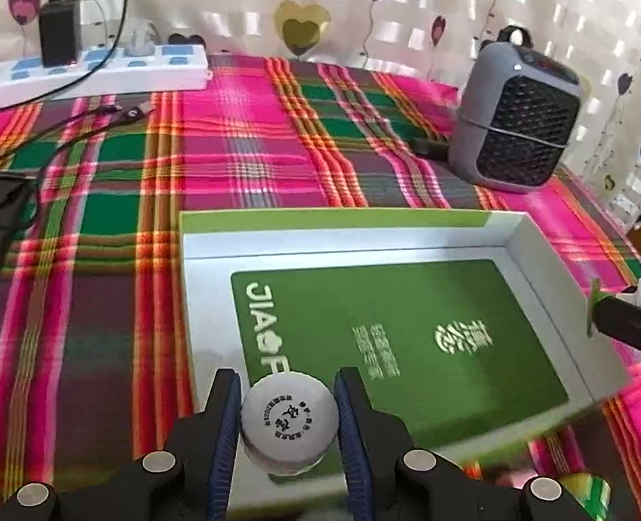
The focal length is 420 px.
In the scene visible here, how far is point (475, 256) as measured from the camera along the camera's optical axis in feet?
0.939

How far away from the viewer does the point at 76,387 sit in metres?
0.161

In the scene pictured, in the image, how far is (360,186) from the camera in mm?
316

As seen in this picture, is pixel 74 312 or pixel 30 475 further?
pixel 74 312

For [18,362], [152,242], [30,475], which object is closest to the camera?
[30,475]

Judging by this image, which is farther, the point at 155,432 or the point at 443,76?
the point at 443,76

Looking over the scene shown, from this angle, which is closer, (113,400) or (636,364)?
(113,400)

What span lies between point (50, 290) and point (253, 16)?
0.399 meters

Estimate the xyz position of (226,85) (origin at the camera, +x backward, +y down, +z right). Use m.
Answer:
(-0.400, -0.181, -0.094)

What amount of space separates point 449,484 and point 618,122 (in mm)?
994

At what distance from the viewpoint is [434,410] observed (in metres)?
0.197

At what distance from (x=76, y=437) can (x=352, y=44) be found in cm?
52.0

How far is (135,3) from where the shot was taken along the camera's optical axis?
37.7 cm

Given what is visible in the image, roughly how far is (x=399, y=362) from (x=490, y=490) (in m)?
0.144

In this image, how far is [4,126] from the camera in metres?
0.286

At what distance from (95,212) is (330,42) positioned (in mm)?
385

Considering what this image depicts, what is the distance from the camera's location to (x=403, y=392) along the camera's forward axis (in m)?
0.200

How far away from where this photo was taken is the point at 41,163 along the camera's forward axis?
0.852 ft

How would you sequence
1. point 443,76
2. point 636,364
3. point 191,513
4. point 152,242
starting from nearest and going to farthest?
point 191,513, point 152,242, point 636,364, point 443,76

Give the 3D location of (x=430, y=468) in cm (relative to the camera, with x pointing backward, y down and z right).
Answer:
(-7.2, 3.9, 2.2)

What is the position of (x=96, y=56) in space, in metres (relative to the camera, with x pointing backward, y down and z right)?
(-0.353, -0.214, -0.226)

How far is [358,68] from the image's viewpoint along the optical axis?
524 millimetres

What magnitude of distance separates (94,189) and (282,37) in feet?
1.087
